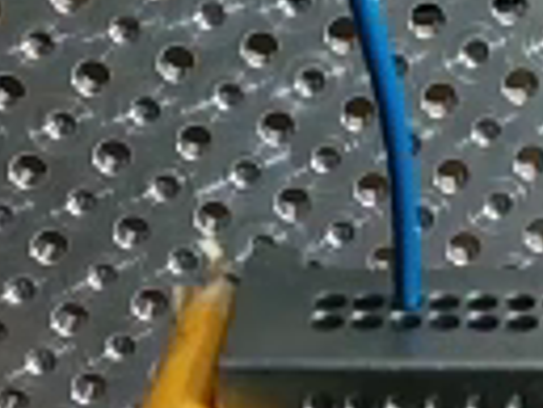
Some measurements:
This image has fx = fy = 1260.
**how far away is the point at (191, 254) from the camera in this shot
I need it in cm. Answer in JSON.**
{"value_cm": 32.2}

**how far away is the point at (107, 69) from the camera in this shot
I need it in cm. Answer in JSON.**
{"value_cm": 30.3}

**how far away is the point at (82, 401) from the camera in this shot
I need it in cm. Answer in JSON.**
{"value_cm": 33.6}

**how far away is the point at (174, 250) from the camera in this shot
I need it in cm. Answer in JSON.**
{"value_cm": 32.0}

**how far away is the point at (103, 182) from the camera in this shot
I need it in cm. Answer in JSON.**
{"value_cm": 31.3}

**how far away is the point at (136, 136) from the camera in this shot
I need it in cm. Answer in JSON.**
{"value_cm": 30.8}

